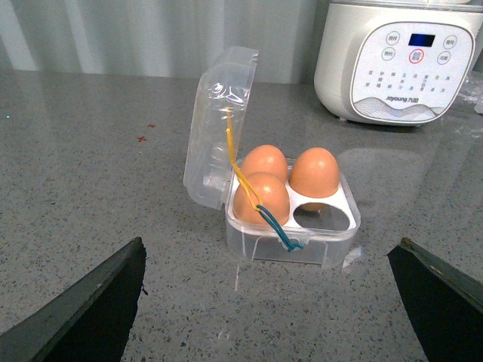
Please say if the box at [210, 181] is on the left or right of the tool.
left
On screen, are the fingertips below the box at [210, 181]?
yes
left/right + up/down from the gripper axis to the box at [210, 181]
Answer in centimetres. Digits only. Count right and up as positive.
(-2.9, -2.6)
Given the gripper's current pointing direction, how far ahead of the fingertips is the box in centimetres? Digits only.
9.4
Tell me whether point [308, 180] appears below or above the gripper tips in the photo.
above
